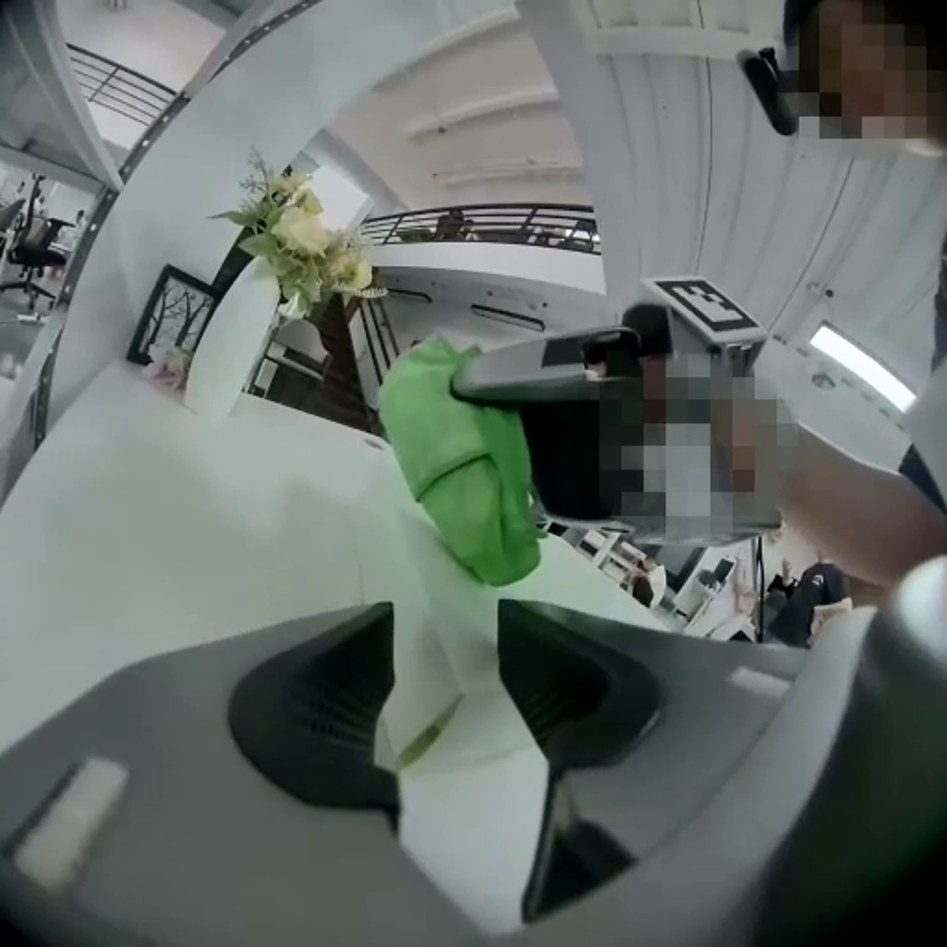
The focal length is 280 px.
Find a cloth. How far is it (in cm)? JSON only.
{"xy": [461, 455], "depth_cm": 15.6}
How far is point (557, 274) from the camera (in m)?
2.354
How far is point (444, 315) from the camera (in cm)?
426.2
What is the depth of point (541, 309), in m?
3.361
